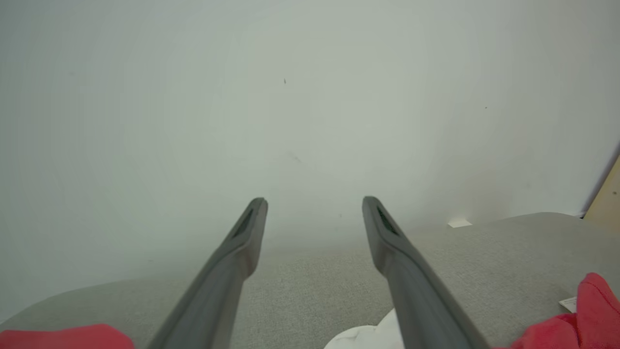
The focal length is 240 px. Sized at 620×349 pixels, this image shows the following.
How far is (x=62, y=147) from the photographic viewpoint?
0.419m

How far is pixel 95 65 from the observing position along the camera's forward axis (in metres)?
0.388

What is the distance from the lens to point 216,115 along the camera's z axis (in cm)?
46.6

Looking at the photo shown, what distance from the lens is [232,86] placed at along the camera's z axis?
0.454m

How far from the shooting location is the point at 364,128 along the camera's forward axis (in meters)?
0.558

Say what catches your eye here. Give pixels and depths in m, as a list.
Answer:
- white wall (310, 97): 0.499 m

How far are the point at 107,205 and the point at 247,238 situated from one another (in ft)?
1.847

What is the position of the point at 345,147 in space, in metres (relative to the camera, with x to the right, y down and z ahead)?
(0.086, -0.046, 0.564)

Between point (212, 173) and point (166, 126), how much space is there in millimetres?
127

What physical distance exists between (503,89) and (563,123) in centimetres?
31.8

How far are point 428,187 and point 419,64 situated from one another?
0.341 m

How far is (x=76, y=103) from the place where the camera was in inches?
15.80

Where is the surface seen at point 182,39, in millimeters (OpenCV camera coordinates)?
(-218, -221, 407)

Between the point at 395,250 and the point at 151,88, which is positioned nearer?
the point at 395,250

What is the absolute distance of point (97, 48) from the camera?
380 millimetres

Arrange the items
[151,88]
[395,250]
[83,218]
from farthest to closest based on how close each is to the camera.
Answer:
[83,218], [151,88], [395,250]

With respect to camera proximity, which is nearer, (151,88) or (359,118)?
(151,88)

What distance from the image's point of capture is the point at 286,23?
0.434 metres
